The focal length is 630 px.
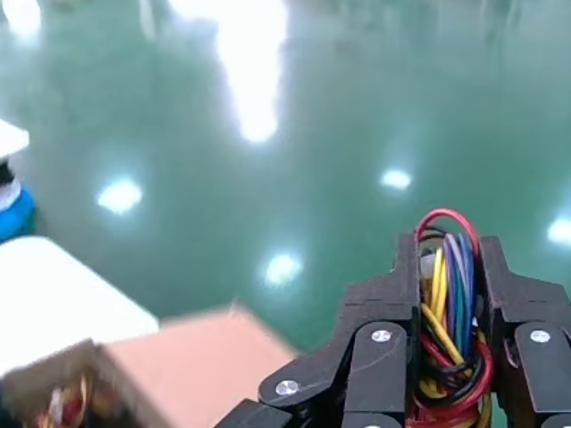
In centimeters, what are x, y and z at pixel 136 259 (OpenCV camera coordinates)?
(-46.0, 15.0, 211.0)

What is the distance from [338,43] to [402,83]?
2.188 ft

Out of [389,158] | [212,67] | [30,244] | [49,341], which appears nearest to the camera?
[49,341]

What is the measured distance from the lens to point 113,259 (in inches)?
83.31

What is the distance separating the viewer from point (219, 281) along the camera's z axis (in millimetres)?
1993

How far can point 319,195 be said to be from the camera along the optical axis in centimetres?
238.6

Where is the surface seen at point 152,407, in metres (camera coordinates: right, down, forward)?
(-0.093, 0.140, 0.467)

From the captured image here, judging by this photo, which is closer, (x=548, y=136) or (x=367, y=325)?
(x=367, y=325)

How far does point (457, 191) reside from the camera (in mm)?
2365

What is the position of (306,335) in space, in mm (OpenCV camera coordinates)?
(64, 344, 1765)

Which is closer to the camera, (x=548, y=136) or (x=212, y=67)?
(x=548, y=136)

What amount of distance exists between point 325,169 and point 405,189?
34.9 centimetres

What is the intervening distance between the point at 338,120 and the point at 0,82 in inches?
64.97

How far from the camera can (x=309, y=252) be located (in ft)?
6.86

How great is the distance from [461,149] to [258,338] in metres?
2.26

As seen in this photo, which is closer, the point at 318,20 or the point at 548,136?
the point at 548,136

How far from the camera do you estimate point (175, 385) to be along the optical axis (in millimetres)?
488

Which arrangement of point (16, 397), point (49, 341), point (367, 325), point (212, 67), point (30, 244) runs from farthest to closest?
point (212, 67)
point (30, 244)
point (49, 341)
point (16, 397)
point (367, 325)

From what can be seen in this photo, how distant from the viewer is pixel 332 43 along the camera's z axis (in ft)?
12.35

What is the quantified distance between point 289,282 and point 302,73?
1.71 metres

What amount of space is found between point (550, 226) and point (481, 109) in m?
1.01

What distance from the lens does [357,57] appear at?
358.2cm

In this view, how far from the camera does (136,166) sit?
2612mm
